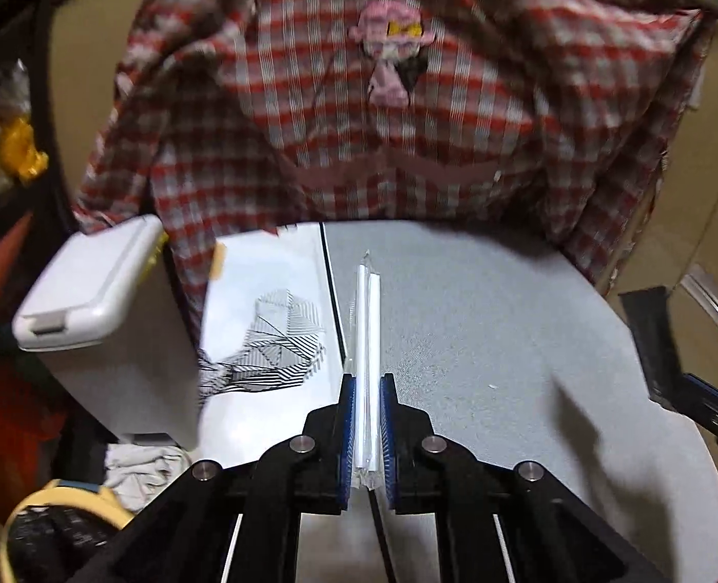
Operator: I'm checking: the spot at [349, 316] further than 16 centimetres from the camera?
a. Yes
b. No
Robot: a.
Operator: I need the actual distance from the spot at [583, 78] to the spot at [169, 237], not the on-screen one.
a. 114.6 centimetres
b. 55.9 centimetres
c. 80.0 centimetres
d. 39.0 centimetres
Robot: b.
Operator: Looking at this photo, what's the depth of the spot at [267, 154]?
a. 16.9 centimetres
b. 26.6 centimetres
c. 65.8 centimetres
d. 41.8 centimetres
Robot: d.
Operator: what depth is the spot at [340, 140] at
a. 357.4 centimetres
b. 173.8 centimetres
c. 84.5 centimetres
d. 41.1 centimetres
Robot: d.
